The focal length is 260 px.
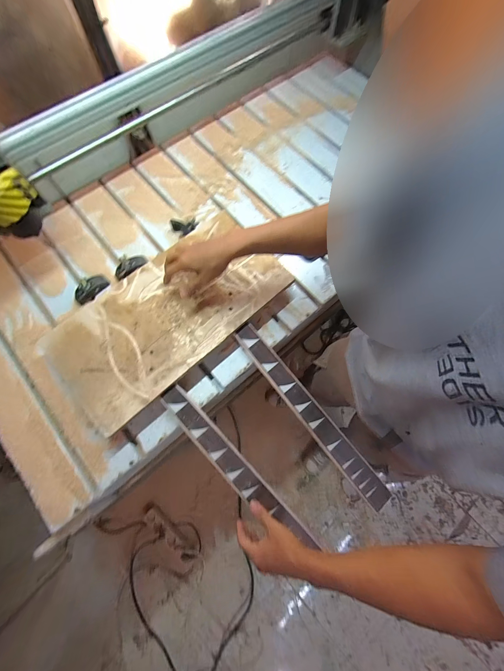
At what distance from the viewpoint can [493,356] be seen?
199mm

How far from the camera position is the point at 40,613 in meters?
1.056

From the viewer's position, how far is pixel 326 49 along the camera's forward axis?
2.671ft

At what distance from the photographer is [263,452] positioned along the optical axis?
1.249 m

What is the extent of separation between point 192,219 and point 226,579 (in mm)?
1430

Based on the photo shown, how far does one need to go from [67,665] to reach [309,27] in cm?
230.3

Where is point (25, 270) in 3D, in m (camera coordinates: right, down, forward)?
(-0.566, -0.164, 0.647)

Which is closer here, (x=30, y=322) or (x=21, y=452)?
(x=21, y=452)

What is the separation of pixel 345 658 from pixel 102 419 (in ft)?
4.642

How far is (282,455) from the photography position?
1251 mm

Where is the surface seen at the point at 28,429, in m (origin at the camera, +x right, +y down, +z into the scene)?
(-0.463, 0.194, 0.535)

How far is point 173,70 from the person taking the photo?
0.560 m

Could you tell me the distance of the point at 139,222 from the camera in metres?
0.696

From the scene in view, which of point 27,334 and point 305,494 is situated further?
point 305,494

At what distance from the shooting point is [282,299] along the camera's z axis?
2.071 ft

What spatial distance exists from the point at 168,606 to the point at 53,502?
0.995 metres

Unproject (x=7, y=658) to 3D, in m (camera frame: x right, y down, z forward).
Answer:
(-0.907, 1.197, 0.959)

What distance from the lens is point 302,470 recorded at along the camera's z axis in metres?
1.240

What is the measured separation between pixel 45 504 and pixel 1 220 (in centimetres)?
52.4

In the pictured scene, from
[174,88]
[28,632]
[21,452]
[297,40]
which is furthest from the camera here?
[28,632]

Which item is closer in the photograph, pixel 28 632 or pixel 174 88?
pixel 174 88

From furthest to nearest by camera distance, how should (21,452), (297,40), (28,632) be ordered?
(28,632)
(297,40)
(21,452)

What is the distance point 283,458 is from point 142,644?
2.905 feet
